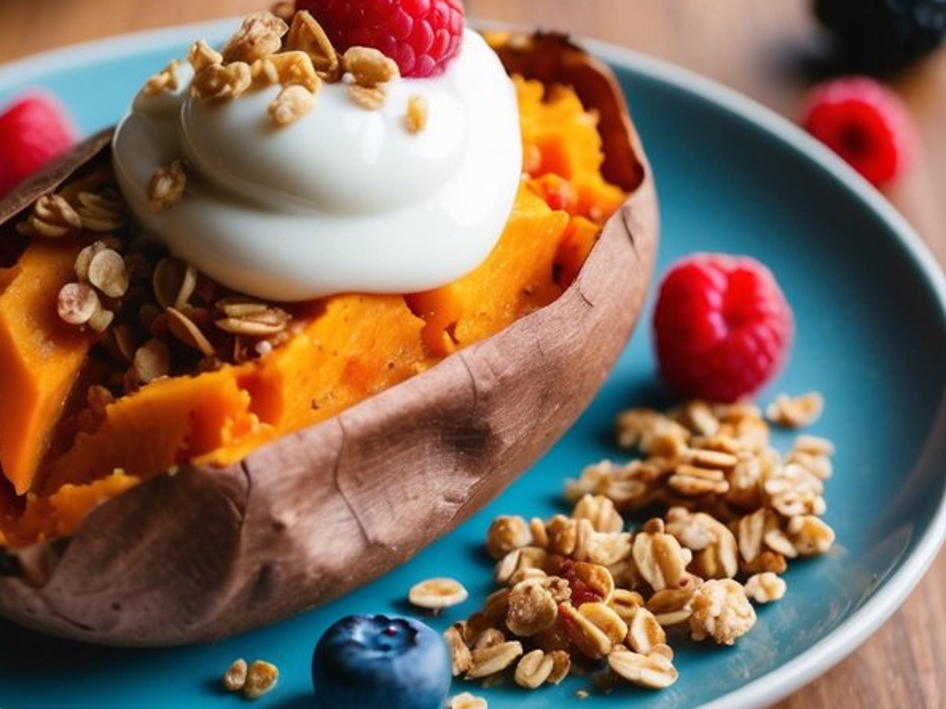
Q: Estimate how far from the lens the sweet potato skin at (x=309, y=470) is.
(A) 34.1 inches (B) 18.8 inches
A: B
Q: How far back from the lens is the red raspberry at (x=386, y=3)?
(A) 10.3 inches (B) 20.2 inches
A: B
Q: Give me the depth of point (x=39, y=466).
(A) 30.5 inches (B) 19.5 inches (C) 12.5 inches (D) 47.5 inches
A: B
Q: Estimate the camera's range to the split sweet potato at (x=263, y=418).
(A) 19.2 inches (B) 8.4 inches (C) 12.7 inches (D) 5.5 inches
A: A
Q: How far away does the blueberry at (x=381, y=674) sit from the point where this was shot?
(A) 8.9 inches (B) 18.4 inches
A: B
